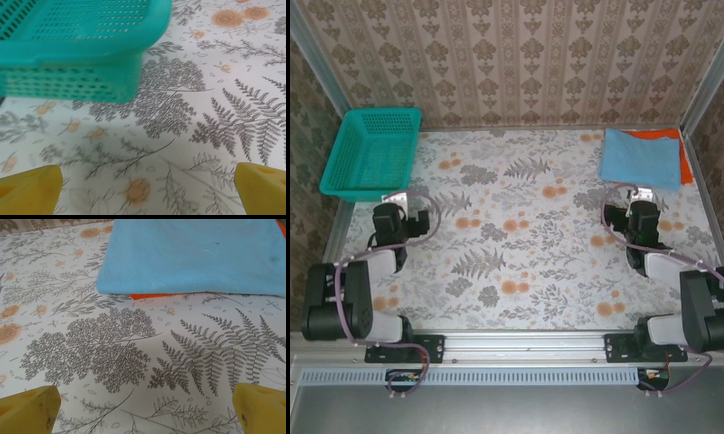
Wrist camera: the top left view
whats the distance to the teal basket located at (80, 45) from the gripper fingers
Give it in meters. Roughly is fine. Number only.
0.07
